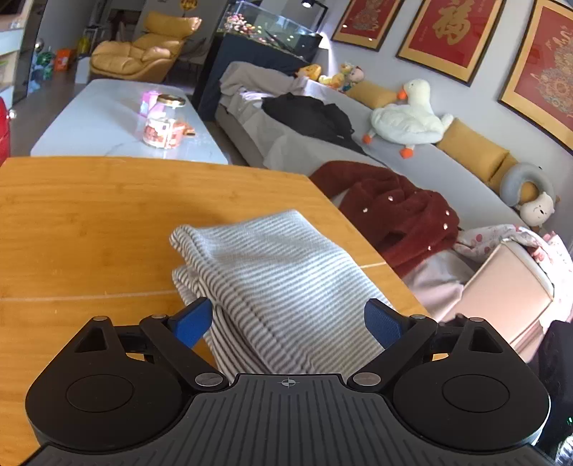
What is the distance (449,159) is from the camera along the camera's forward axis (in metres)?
1.26

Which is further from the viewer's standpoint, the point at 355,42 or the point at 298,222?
the point at 355,42

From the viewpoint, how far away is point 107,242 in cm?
22.8

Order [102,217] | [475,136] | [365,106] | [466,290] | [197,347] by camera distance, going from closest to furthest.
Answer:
[197,347] → [102,217] → [466,290] → [475,136] → [365,106]

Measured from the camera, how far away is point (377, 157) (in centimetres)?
155.8

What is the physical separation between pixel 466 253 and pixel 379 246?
354 mm

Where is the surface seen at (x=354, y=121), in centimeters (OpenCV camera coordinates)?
(47.4, -81.7, 173.9)

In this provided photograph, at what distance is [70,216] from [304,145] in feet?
3.71

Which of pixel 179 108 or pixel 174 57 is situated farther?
pixel 174 57

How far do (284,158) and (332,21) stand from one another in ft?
7.05

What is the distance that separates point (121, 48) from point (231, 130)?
4.691ft

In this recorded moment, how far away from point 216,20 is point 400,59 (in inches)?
172.39

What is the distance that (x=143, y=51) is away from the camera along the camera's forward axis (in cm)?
172.4

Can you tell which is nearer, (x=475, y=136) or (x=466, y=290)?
(x=466, y=290)

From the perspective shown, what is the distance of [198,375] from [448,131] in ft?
5.78

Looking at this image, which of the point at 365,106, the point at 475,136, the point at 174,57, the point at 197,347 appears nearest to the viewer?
the point at 197,347

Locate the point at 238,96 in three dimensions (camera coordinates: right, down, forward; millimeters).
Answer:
(-368, -1057, 1809)

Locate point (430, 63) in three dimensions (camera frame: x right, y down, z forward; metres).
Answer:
(1.020, -1.234, 1.416)

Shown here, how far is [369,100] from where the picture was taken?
1.73 m

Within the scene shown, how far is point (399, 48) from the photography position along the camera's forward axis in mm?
1607

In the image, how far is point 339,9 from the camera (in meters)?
2.06

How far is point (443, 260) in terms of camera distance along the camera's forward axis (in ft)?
2.47

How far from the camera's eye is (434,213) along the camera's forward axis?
77.0 centimetres
